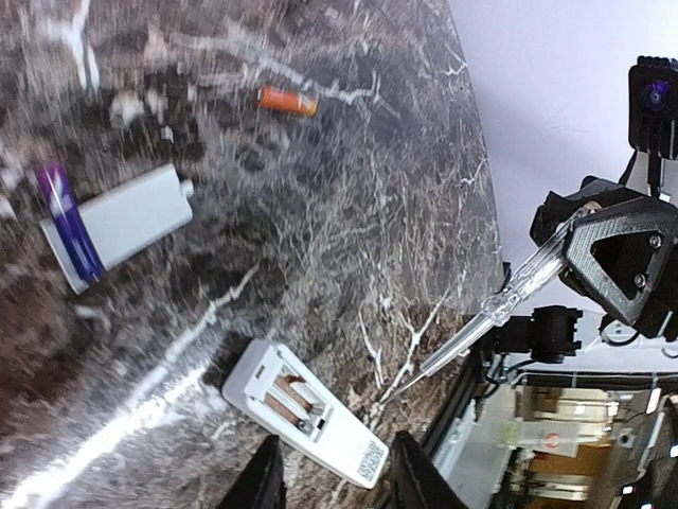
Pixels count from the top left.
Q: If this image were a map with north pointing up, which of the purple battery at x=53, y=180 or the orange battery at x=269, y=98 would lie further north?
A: the orange battery
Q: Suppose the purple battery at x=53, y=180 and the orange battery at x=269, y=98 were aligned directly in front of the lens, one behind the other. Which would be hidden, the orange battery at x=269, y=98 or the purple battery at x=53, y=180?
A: the orange battery
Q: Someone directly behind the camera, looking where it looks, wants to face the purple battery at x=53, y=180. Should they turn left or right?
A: left
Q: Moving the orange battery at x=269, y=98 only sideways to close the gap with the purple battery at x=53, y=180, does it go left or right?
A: left
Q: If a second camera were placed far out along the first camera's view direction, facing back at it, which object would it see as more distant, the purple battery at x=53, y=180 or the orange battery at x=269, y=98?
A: the purple battery
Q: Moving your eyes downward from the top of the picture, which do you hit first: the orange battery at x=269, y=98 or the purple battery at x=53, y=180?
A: the orange battery
